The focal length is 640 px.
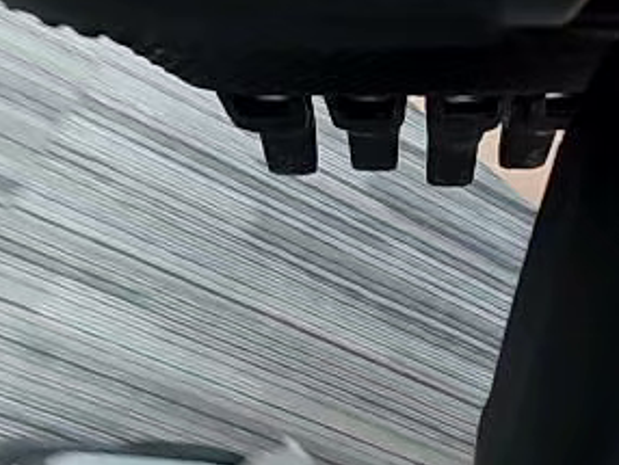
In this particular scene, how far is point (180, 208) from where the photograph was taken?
513mm

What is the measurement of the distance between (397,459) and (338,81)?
1.526 ft

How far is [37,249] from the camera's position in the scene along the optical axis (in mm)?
481

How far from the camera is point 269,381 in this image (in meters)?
0.494

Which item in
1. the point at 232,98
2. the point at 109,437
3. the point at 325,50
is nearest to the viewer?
the point at 325,50

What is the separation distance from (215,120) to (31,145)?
0.131 m

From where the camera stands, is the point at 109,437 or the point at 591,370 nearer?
the point at 591,370

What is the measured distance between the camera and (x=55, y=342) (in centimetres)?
46.8

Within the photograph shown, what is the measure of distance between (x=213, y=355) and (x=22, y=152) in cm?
19.5

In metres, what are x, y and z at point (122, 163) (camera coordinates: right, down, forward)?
(-0.137, -0.050, 0.511)

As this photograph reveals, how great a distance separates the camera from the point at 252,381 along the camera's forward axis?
0.491 meters

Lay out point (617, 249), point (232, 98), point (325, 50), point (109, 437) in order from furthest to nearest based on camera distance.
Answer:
point (109, 437) > point (232, 98) > point (325, 50) > point (617, 249)

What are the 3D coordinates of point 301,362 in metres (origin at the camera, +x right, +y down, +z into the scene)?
(-0.005, 0.101, 0.504)

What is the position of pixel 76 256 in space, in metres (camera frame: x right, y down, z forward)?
(-0.162, 0.018, 0.486)

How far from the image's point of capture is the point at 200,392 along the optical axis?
1.576ft

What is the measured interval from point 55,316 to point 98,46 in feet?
0.679

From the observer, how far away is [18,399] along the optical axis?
453 millimetres

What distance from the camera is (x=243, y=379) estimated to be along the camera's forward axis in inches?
19.30

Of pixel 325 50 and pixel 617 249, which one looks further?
pixel 325 50

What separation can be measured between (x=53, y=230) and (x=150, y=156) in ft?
0.287

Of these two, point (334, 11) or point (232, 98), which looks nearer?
point (334, 11)

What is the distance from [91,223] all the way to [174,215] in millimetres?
57

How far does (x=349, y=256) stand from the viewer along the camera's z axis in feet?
1.761
